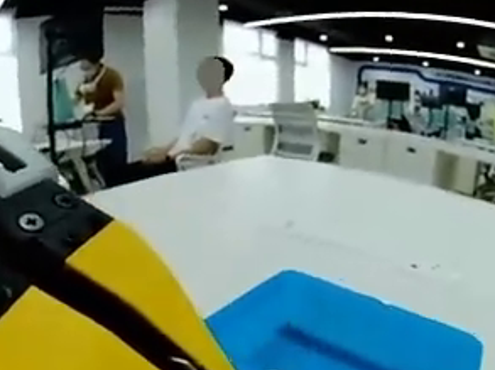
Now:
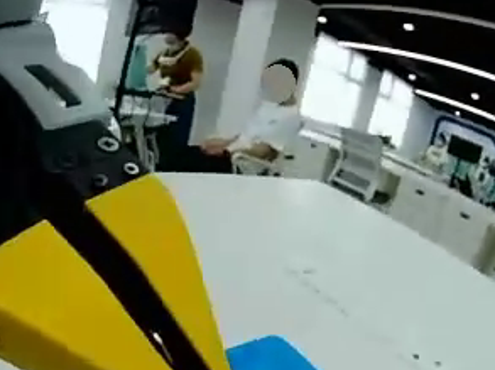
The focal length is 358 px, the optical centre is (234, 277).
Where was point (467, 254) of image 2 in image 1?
[427, 182]
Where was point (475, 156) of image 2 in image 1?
[405, 93]
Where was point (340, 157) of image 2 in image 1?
[276, 132]
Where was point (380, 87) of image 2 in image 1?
[295, 55]
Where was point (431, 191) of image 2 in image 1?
[373, 137]
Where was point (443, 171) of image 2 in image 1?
[377, 117]
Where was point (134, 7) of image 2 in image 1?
[43, 44]
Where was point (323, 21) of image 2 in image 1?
[224, 8]
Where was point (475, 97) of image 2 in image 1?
[389, 38]
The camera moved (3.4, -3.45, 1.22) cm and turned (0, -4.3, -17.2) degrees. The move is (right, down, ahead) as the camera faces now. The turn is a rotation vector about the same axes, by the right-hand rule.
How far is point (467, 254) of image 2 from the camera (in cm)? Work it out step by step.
Match in image 1: (427, 182)
Lens distortion: too large to triangulate
Estimated depth ≈ 205.4 cm
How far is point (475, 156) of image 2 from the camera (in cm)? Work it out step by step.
Match in image 1: (405, 93)
Lens distortion: too large to triangulate
Estimated depth ≈ 358.6 cm
